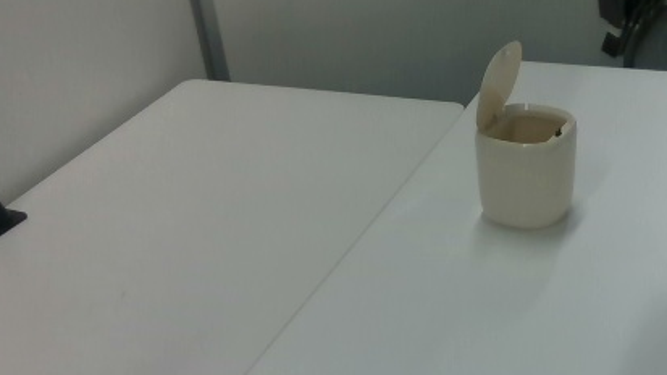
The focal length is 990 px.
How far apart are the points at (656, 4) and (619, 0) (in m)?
0.087
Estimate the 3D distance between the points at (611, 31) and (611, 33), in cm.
0.2
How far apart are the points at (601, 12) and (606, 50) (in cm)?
5.4
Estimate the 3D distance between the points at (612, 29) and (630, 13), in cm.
3.0
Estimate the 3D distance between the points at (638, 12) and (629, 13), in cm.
2.6
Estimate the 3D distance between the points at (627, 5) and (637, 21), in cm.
3.4
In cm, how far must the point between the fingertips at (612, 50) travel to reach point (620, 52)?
0.9
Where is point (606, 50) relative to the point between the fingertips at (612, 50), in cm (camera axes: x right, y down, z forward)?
-1.0, 0.4, -1.4
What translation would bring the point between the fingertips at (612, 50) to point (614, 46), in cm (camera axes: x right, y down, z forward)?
-0.2, 0.0, -2.1
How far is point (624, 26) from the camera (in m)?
1.072
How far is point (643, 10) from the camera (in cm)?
108.0
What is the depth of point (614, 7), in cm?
103.2
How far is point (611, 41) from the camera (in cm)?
109.1
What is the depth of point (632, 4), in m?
1.054
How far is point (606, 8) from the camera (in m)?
1.059
